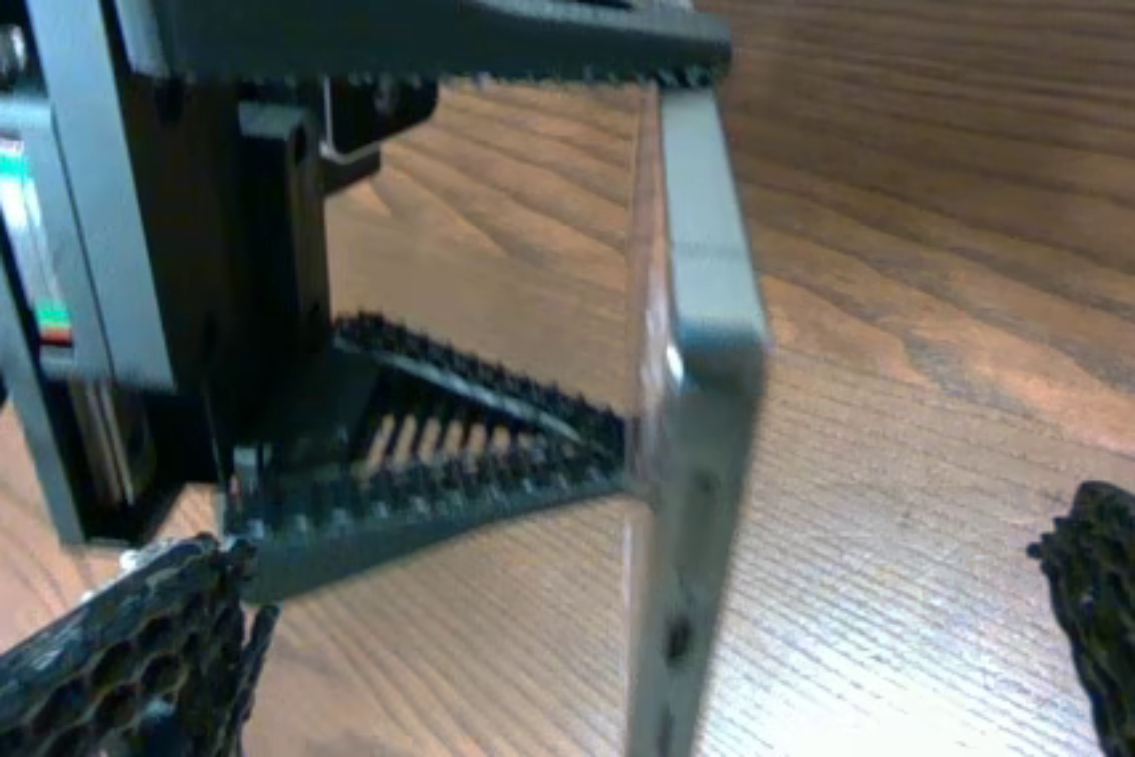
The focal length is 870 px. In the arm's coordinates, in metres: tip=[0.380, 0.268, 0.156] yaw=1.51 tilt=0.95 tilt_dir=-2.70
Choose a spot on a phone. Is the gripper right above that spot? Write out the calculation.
Phone: at (700, 375)
Where the gripper would land: (968, 600)
Error right in the image ≈ 0.024 m (measured in the arm's xy plane; from this camera angle, the point appears left of the landing spot)
Error up in the image ≈ 0.016 m
Image right, in the arm's axes = (cos(yaw), sin(yaw)) = (cos(1.51), sin(1.51)) = (0.061, 0.998)
Image up, in the arm's axes = (-sin(yaw), cos(yaw)) = (-0.998, 0.061)
Move = error right × image right + error up × image up = 0.024 × (0.061, 0.998) + 0.016 × (-0.998, 0.061) = (-0.015, 0.025) m
New position = tip + move = (0.380, 0.268) + (-0.015, 0.025) = (0.365, 0.293) m
Distance to move = √((-0.015)² + 0.025²) = 0.029 m
Lined up (within 0.02 m)? 0.029 ≥ 0.02, so no
